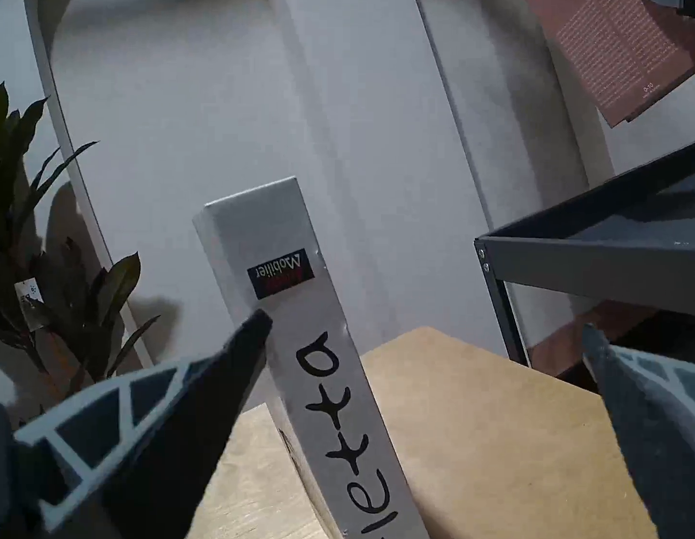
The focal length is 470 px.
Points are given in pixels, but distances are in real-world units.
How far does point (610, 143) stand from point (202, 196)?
1.793 meters

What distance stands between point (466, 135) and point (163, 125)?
1202mm

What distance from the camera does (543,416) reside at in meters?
0.414

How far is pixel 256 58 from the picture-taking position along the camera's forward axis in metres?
1.680

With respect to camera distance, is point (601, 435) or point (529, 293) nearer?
point (601, 435)

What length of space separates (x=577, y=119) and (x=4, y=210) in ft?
7.398

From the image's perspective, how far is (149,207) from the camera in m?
1.616

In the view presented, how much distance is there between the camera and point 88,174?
1550mm

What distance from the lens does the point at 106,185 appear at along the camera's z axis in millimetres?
1570

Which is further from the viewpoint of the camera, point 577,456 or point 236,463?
point 236,463

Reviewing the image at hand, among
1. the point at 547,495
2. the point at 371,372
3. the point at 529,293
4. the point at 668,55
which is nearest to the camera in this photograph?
the point at 547,495

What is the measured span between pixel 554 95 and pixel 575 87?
0.379 feet

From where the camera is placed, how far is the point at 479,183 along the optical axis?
6.567ft

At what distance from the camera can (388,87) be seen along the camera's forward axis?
1.640 m

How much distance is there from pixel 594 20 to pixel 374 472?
57.0cm

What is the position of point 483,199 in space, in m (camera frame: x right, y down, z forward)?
(0.586, -0.304, 2.009)

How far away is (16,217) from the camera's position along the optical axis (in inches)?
48.19

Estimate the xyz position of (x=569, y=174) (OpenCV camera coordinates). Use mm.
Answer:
(1084, -457, 2154)

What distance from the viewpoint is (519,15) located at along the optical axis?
2022 millimetres

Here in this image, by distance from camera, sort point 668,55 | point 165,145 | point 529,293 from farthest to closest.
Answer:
point 529,293 > point 165,145 > point 668,55

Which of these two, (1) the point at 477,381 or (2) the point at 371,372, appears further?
(2) the point at 371,372

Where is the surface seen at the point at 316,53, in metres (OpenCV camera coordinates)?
(-0.124, -0.730, 1.554)

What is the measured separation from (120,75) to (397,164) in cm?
98.7
